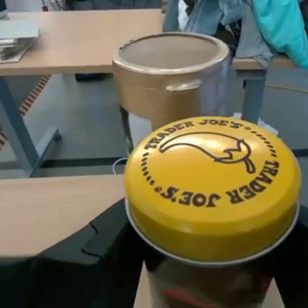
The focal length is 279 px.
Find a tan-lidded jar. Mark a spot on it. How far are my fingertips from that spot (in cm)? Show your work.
Where the fingertips would meet: pixel (206, 198), depth ≈ 10.9 cm
Tan-lidded jar: pixel (170, 78), depth ≈ 12.5 cm
Ahead = object depth - fingertip depth = 12.5 - 10.9 = 1.6 cm
Right of the fingertips ≈ -1.4 cm
Down from the fingertips ≈ -5.1 cm
Straight-line distance = sqrt(ahead^2 + right^2 + down^2) = sqrt(1.6^2 + (-1.4)^2 + (-5.1)^2) = 5.5 cm
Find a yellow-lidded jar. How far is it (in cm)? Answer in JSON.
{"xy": [212, 183], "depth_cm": 7.3}
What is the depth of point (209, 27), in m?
0.85
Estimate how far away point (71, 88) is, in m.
2.41
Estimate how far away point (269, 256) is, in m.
0.07
